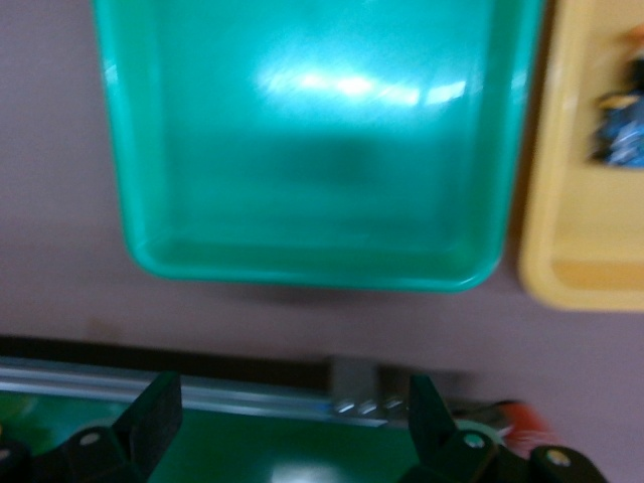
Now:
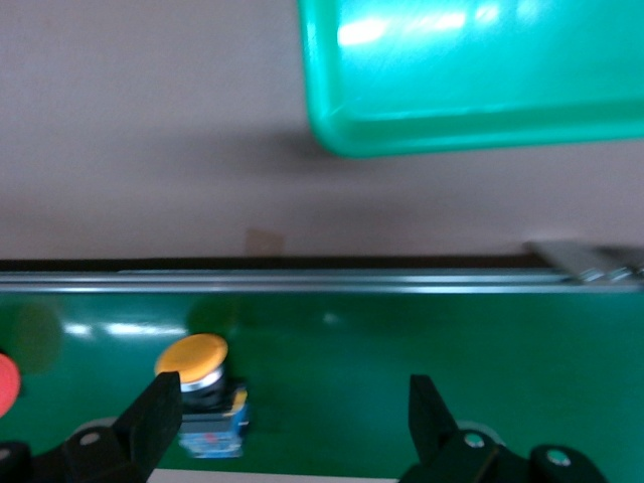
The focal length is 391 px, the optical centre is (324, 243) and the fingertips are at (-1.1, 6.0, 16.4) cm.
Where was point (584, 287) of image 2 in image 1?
[335, 417]
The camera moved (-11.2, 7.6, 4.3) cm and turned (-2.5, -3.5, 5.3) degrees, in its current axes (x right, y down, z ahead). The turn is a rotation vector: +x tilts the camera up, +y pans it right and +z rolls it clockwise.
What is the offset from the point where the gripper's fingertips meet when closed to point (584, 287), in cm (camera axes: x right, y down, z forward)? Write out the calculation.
In image 1: (335, 417)
Lens distortion: small
With the camera's turn undone = (335, 417) rotated by (2.5, 3.5, -5.3) degrees = (374, 395)
Shift in x = 374 − 584 = -210 px
Pixels from centre = 374 − 324 = 50 px
Depth = (focal length × move right − pixels from centre × move ahead) ÷ shift = (391 × (-11.2) − 50 × 4.3) ÷ (-210) = (-4379.2 − 215) ÷ (-210) = -4594.2 ÷ (-210) = 21.9 cm
Right of the camera = (x − centre x) × depth ÷ focal length = (584 − 324) × 21.9 ÷ 391 = 14.6 cm
Down from the camera = (y − centre y) × depth ÷ focal length = (287 − 243) × 21.9 ÷ 391 = 2.5 cm
From the fingertips = (right, down, depth) − fingertips = (14.6, 2.5, 21.9) − (-1.1, 6.0, 16.4) = (15.7, -3.5, 5.5) cm
Is that point where the fingertips would close? no
